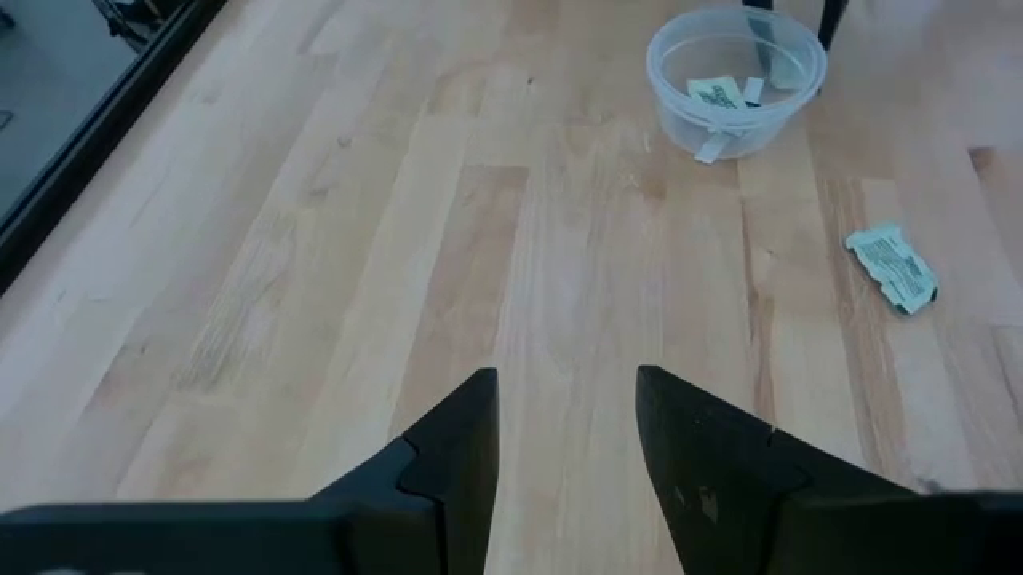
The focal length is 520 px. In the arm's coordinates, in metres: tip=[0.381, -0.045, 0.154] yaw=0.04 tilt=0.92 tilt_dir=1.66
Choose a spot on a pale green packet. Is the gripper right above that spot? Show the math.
Pale green packet: pixel (892, 264)
Spot straight below the gripper: (560, 516)
Error right in the image ≈ 0.193 m
Error up in the image ≈ 0.126 m
Image right, in the arm's axes = (cos(yaw), sin(yaw)) = (cos(0.04), sin(0.04)) = (0.999, 0.040)
Image up, in the arm's axes = (-sin(yaw), cos(yaw)) = (-0.040, 0.999)
Move = error right × image right + error up × image up = 0.193 × (0.999, 0.040) + 0.126 × (-0.040, 0.999) = (0.188, 0.134) m
Goal = tip + move = (0.381, -0.045) + (0.188, 0.134) = (0.569, 0.089) m
Distance to move = √(0.188² + 0.134²) = 0.231 m
Lined up (within 0.02 m)? 0.231 ≥ 0.02, so no
